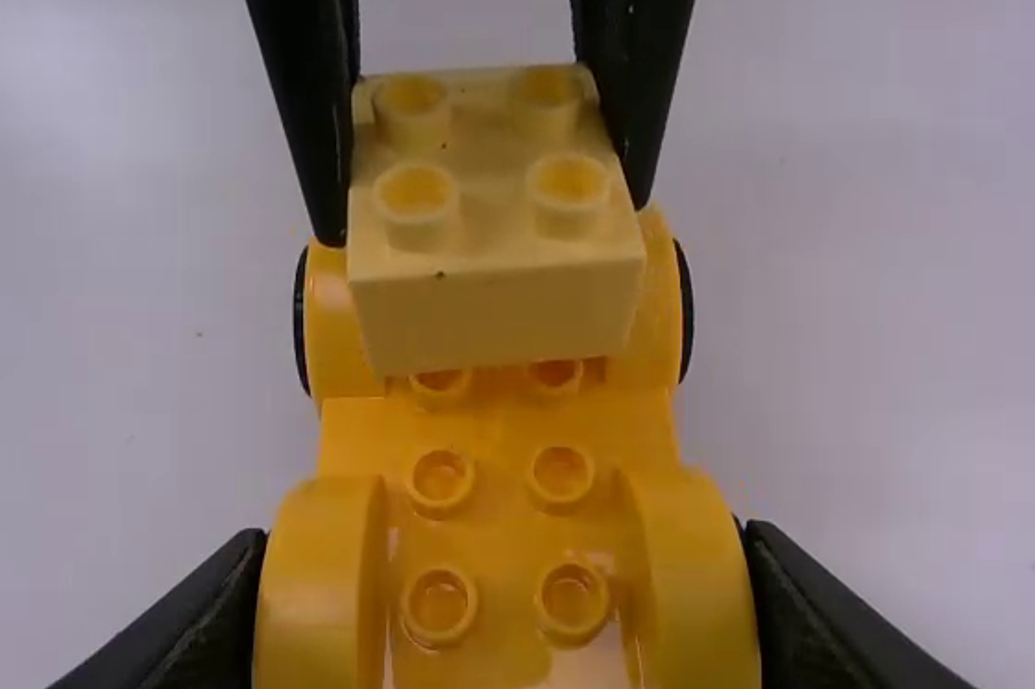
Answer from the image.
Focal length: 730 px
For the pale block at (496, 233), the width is 3.3 cm.
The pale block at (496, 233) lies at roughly 8.3 cm from the camera.
